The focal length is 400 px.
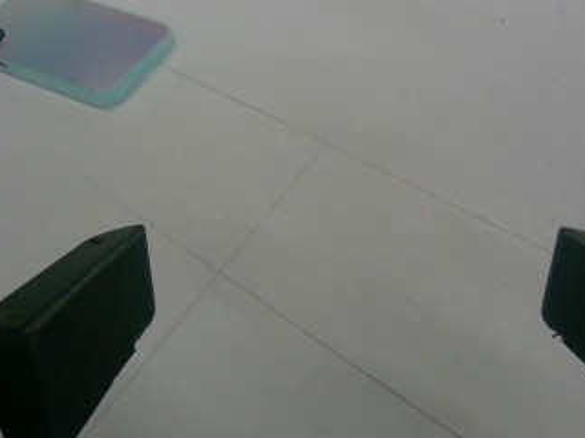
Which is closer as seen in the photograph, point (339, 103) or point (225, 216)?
point (225, 216)

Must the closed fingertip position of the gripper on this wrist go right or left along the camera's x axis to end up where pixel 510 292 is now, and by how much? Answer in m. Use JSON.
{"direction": "right", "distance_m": 0.084}

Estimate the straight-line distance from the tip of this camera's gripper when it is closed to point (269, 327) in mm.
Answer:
82

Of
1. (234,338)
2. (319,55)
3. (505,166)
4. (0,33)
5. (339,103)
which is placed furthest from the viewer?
(0,33)

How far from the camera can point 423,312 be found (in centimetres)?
17.3

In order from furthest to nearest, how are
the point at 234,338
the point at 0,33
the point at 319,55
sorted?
1. the point at 0,33
2. the point at 319,55
3. the point at 234,338

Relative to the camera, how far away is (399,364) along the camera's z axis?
0.164 metres

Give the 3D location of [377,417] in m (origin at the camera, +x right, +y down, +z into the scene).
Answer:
(0.034, 0.079, 0.156)

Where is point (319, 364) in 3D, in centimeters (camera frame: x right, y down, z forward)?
(1.1, 6.2, 16.8)

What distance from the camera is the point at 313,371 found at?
167mm

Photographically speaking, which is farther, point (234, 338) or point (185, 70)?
point (185, 70)

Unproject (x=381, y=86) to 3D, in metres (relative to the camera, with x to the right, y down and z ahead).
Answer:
(0.054, -0.081, 0.240)

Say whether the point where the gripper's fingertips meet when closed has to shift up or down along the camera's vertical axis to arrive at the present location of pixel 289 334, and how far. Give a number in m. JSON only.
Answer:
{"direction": "down", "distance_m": 0.045}

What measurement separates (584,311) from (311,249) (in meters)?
0.126

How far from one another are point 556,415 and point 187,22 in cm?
31.7

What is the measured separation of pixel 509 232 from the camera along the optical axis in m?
0.185

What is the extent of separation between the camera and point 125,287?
0.080 metres

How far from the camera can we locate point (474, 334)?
0.166 m

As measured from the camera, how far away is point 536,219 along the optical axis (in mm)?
187

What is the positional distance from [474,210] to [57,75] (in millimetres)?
270

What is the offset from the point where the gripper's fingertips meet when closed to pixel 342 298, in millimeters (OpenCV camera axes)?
(9, 30, 69)

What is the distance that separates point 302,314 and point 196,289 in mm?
52

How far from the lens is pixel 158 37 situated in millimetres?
276

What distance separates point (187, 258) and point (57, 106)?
0.492 ft

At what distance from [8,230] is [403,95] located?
234mm

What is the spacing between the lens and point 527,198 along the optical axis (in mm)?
193

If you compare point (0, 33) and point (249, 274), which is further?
point (0, 33)
